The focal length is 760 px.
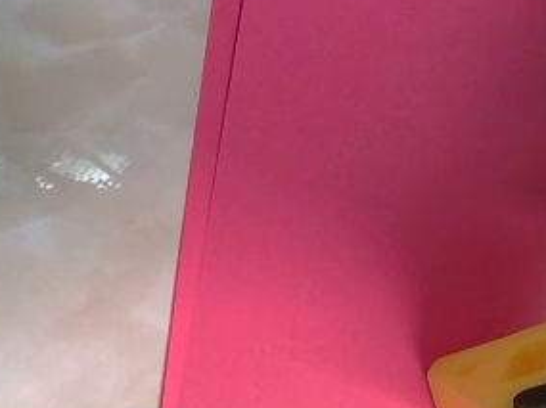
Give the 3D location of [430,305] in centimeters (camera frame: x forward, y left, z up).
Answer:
(15.9, -3.3, -2.1)

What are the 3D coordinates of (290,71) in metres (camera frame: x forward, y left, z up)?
(0.147, -0.003, 0.026)

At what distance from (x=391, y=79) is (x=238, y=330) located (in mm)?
59

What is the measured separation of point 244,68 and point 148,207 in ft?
0.106

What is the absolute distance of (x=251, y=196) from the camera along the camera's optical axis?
14.6cm

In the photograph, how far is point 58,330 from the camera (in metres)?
0.132

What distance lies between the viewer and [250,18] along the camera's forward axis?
0.144m

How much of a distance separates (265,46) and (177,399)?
6.9 centimetres

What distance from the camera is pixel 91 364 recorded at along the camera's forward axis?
136mm

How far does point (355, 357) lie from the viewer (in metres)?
0.154

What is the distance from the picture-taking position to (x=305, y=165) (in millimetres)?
149

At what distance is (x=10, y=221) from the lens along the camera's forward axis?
0.126 meters

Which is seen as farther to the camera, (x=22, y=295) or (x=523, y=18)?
(x=523, y=18)

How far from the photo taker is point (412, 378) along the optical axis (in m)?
0.159

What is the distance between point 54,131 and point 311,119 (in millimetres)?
49

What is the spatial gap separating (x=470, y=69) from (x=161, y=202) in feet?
0.230

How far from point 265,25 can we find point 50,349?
71 mm

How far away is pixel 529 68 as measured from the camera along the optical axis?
0.531 ft

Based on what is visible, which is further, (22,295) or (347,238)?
(347,238)

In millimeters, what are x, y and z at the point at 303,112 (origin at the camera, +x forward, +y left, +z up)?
(148, -6, 18)
